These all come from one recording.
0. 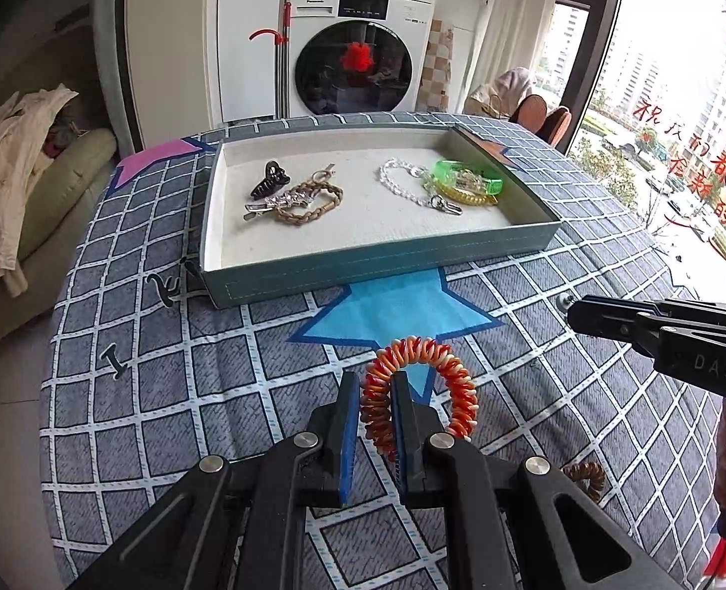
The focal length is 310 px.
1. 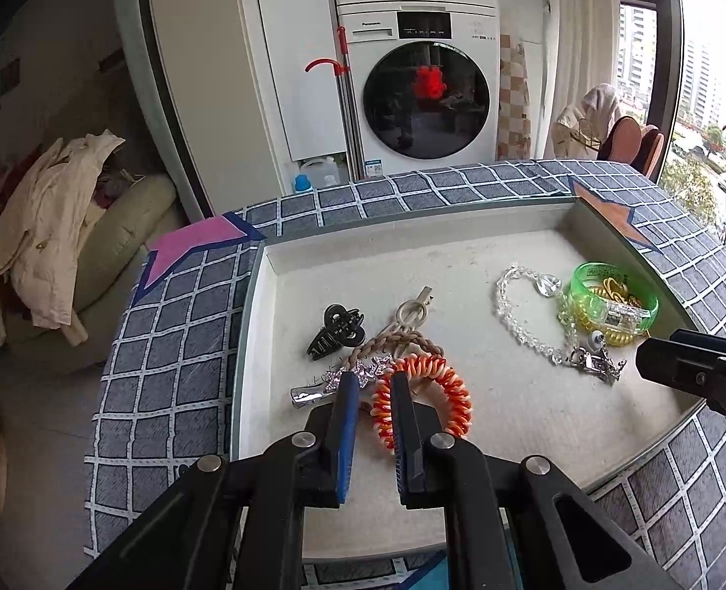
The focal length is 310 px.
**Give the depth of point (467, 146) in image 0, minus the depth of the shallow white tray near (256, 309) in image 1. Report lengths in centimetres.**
14.2

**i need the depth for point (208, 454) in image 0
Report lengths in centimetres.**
13.0

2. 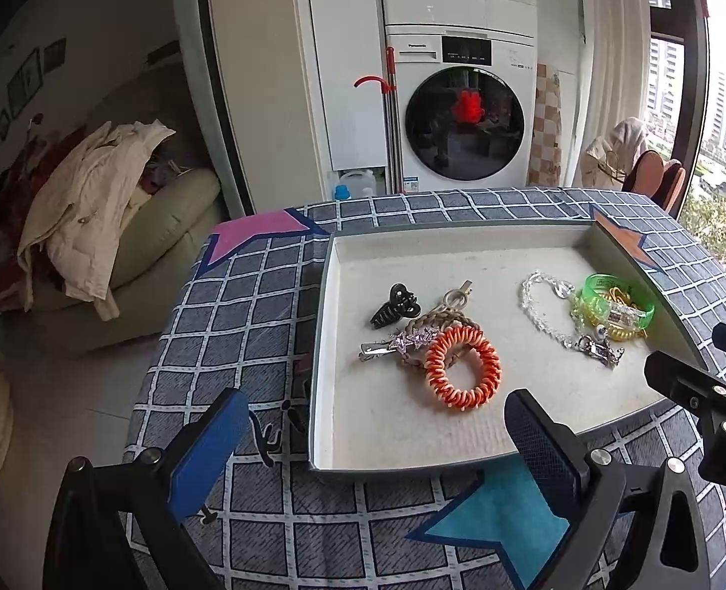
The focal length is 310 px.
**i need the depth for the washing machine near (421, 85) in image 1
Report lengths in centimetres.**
92.2

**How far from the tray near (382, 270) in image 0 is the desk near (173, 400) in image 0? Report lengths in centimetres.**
15.8

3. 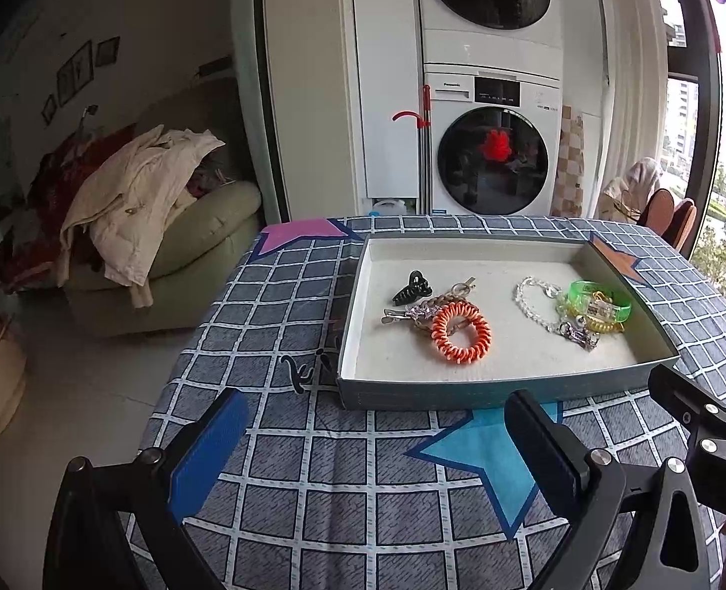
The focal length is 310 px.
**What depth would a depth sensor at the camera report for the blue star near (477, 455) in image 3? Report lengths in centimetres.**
16.8

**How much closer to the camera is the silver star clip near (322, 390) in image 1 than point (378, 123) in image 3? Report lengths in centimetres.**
97.6

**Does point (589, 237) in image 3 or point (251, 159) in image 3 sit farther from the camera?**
point (251, 159) in image 3

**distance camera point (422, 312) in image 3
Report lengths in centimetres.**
26.3

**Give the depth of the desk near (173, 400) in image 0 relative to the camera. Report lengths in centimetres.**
14.7

